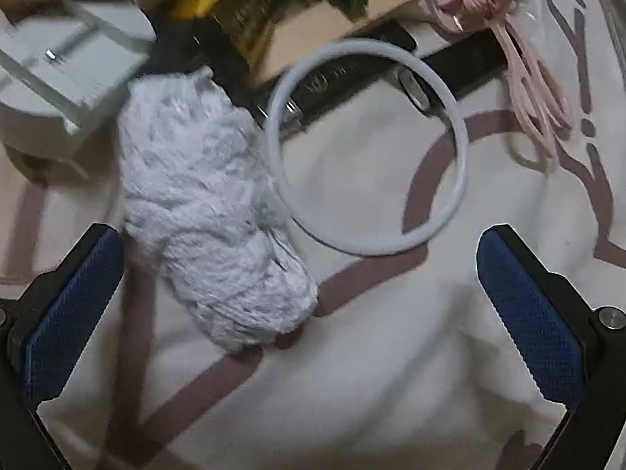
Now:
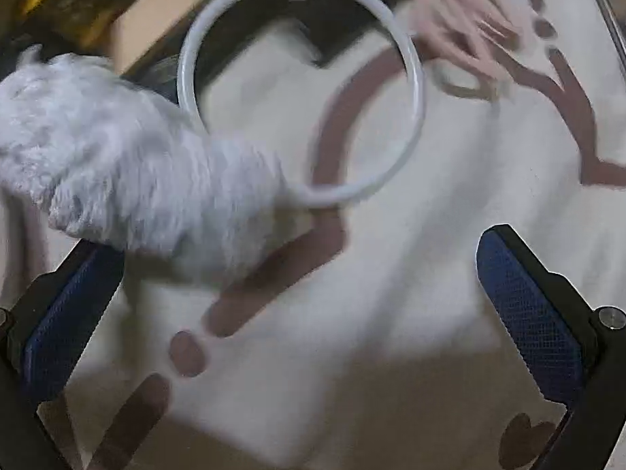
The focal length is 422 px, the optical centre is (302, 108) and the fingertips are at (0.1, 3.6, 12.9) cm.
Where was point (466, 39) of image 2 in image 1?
[537, 121]
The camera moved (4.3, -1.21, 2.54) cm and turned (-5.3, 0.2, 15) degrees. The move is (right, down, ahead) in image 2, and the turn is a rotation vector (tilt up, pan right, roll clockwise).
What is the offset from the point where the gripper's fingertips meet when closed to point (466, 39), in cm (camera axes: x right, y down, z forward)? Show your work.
In image 1: (537, 121)
Lens distortion: too large to triangulate
Depth: about 15.0 cm
Right of the camera: about 6.2 cm
Down from the camera: about -2.6 cm
Offset = (right, down, depth) - fingertips = (6.2, -2.6, 15.0) - (0.1, 3.6, 12.9) = (6.1, -6.2, 2.1) cm
Would the fingertips close on that exact spot? no
